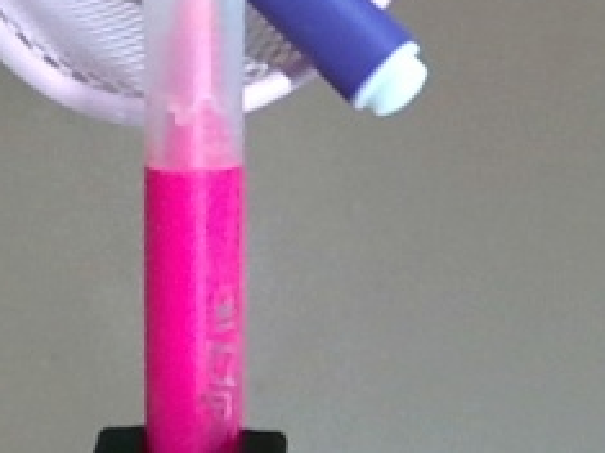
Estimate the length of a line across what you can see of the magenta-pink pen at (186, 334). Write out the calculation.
Actual size: about 1.4 cm
Endpoints: (145, 334), (240, 334)
Size in the image = 240 - 145 = 95 px
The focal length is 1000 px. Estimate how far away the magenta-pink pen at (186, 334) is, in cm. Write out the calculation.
Distance from the camera = focal length * actual size / size in the image = 1000 * 1.4 / 95 = 14.7 cm
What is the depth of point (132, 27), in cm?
20.1
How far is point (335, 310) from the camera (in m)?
0.378
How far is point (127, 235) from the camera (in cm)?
31.1
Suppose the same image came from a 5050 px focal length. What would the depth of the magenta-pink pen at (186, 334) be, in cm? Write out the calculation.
Distance from the camera = focal length * actual size / size in the image = 5050 * 1.4 / 95 = 74.4 cm
